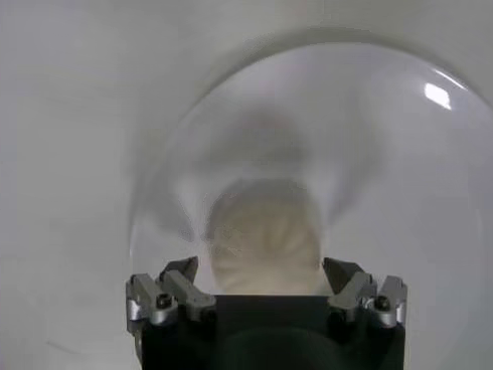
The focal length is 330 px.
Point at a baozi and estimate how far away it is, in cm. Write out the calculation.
Position in the image: (265, 235)
Edge pixels: (206, 237), (319, 237)
Size in the image = 319 - 206 = 113 px
Actual size ≈ 8.8 cm
Distance from the camera = focal length × actual size / size in the image = 330 × 8.8 / 113 = 25.7 cm
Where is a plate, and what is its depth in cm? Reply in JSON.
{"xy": [403, 171], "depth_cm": 26.1}
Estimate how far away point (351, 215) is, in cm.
26.2
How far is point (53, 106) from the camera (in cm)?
24.3
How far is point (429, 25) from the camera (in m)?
0.266
